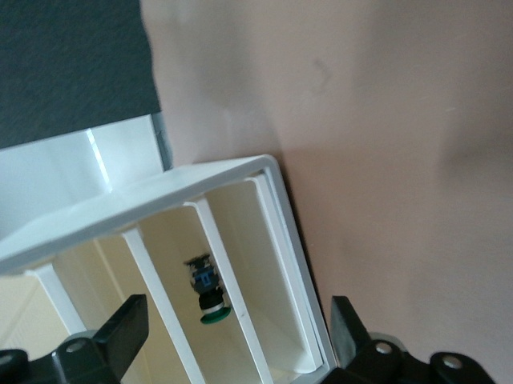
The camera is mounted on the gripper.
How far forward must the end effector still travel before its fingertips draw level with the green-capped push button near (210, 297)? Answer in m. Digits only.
0.197
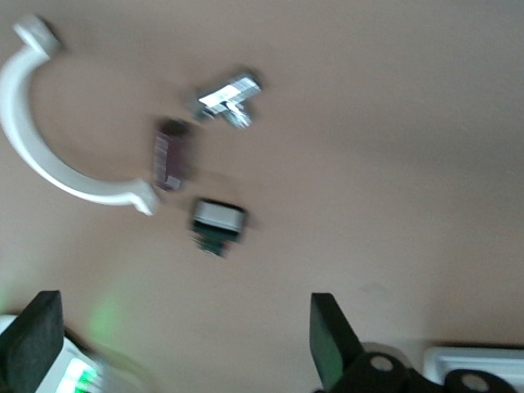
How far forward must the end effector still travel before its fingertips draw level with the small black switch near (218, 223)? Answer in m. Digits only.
0.230
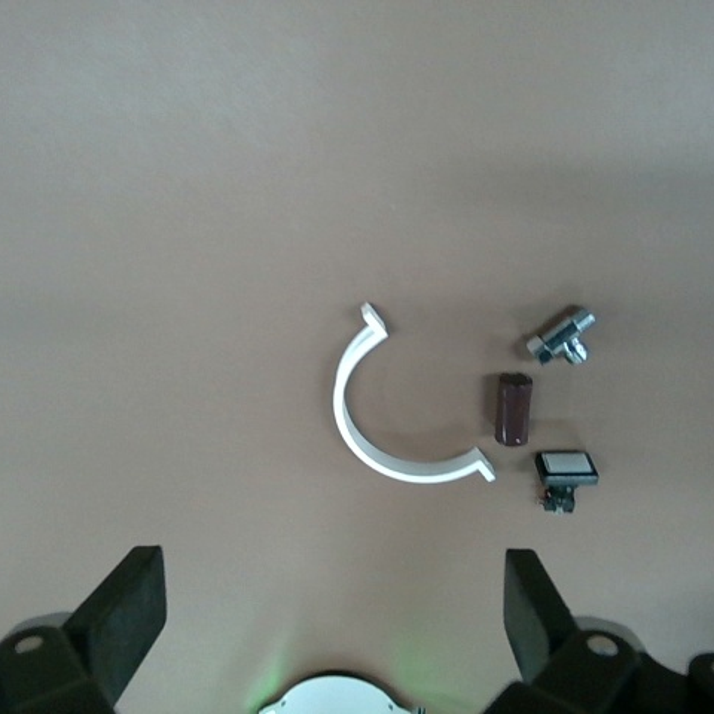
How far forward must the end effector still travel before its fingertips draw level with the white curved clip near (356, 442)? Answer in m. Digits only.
0.354
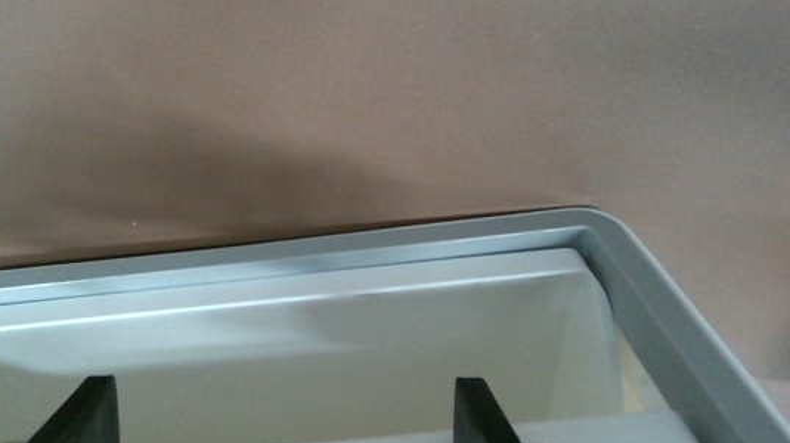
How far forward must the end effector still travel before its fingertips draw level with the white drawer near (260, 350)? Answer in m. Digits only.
0.047
